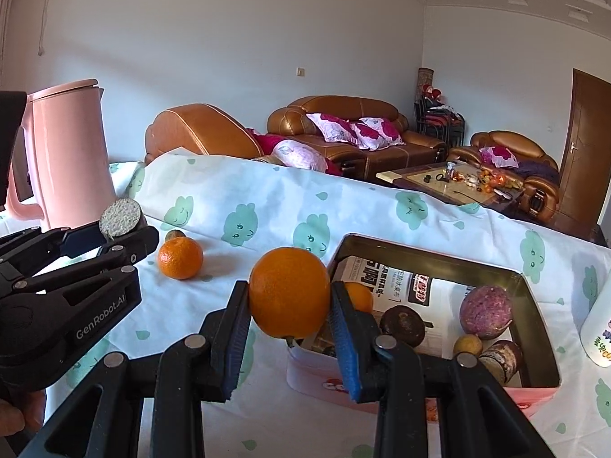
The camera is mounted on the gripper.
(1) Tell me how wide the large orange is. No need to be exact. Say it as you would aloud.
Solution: thirty-two millimetres
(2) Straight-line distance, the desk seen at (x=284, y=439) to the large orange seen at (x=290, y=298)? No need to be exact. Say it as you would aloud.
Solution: one hundred six millimetres
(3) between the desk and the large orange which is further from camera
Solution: the desk
